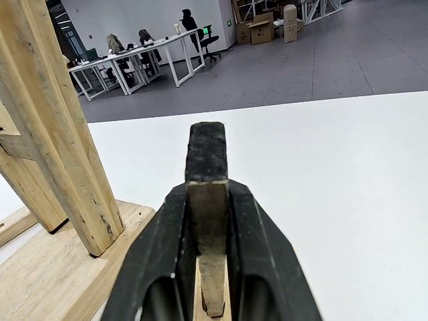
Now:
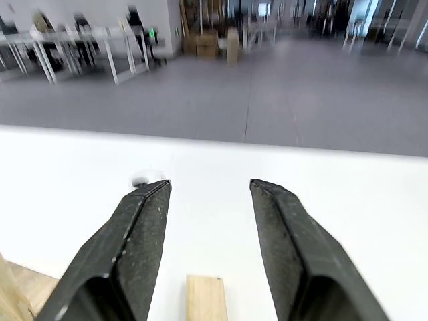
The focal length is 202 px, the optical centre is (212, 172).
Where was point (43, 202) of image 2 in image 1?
[124, 160]
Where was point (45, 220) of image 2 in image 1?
[125, 171]
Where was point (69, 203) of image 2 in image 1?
[142, 159]
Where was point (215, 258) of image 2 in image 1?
[269, 188]
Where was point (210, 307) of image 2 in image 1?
hidden
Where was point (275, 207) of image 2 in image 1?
on the gripper
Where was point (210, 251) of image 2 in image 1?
[263, 183]
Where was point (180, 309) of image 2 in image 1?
hidden
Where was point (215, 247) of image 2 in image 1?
[268, 180]
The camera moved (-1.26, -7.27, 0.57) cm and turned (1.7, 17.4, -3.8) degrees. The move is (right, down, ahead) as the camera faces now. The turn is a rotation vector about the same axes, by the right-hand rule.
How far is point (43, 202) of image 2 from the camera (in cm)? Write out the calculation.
Same point in image 1: (124, 160)
Lens distortion: small
Corrected for the turn = (124, 160) rotated by (-1.7, -17.4, 3.8) degrees = (38, 155)
Shift in y = 155 − 202 = -47 px
Pixels from centre = 155 − 172 = -17 px
Depth = (focal length × move down − pixels from centre × move ahead) / shift = (202 × (-7.27) − (-17) × 0.57) / (-47) = (-1468.54 − (-9.69)) / (-47) = -1458.85 / (-47) = 31.0 cm
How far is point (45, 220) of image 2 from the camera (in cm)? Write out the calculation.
Same point in image 1: (125, 171)
Lens distortion: small
Corrected for the turn = (125, 171) rotated by (-1.7, -17.4, 3.8) degrees = (38, 168)
Shift in y = 168 − 220 = -52 px
Pixels from centre = 168 − 172 = -4 px
Depth = (focal length × move down − pixels from centre × move ahead) / shift = (202 × (-7.27) − (-4) × 0.57) / (-52) = (-1468.54 − (-2.28)) / (-52) = -1466.26 / (-52) = 28.2 cm
